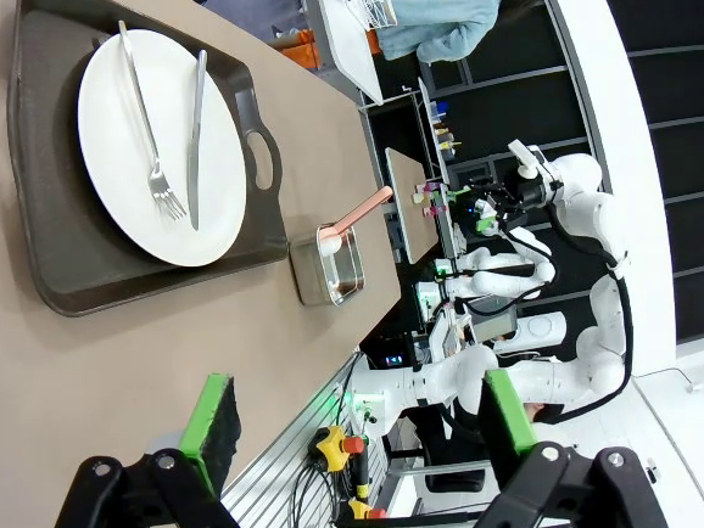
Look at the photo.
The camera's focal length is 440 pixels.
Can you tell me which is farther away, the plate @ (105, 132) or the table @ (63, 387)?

The plate

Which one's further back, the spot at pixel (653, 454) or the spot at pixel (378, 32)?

The spot at pixel (653, 454)

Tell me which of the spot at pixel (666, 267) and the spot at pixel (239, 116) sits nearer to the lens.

The spot at pixel (239, 116)

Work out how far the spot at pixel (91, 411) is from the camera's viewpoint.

0.29 m

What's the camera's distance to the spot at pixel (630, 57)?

3.77 m

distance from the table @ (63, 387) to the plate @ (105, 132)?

0.21 m

